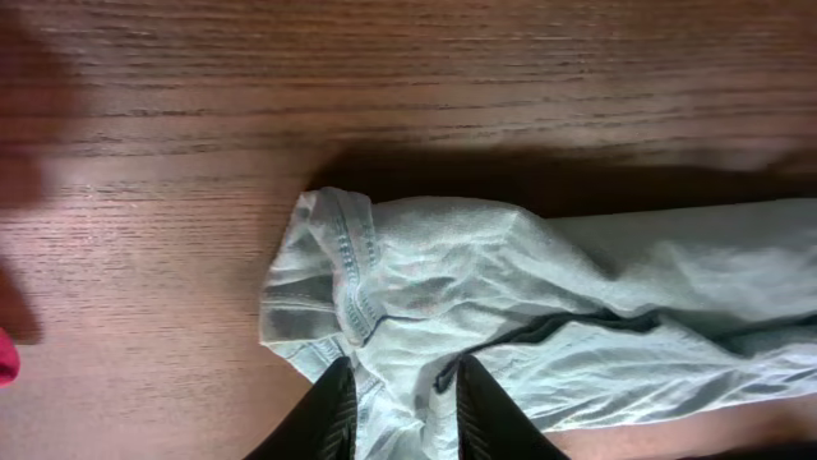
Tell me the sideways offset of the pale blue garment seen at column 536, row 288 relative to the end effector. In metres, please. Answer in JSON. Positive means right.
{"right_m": 0.047}
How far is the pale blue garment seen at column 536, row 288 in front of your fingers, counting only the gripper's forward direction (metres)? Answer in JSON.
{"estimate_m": 0.056}
